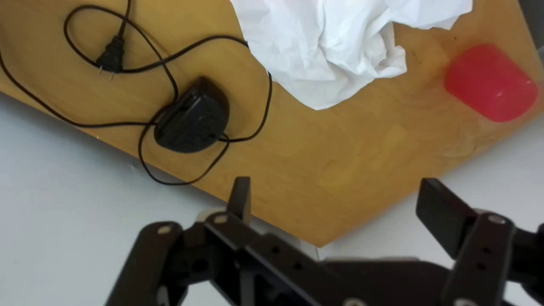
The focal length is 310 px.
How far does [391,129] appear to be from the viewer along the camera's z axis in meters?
0.47

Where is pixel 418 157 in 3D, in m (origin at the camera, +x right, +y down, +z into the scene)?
(0.244, 0.006, 0.526)

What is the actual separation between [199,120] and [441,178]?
1.487 ft

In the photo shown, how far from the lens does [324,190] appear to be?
0.55 metres

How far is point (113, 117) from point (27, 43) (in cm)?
11.4

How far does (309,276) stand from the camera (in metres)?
0.08

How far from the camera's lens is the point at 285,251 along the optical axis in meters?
0.09

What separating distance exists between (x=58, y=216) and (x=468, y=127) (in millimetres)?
588

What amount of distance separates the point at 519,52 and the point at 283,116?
12.65 inches

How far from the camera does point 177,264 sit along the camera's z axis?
10.4cm

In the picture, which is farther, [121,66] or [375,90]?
[375,90]

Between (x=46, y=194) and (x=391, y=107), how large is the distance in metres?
0.46

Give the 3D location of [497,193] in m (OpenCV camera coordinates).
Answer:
(0.370, 0.064, 0.516)

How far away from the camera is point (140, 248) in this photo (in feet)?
0.32

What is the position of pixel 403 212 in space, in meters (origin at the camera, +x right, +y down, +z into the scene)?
(0.253, 0.113, 0.608)

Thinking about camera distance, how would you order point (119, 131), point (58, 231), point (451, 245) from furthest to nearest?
point (119, 131), point (58, 231), point (451, 245)

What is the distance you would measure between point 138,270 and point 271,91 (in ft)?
1.09

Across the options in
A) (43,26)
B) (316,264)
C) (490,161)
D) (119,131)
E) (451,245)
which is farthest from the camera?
(490,161)

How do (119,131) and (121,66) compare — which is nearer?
(121,66)

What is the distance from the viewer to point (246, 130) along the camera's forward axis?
441 mm

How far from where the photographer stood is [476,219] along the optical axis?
117mm

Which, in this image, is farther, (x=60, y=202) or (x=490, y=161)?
(x=490, y=161)

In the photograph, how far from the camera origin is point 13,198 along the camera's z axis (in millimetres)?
353
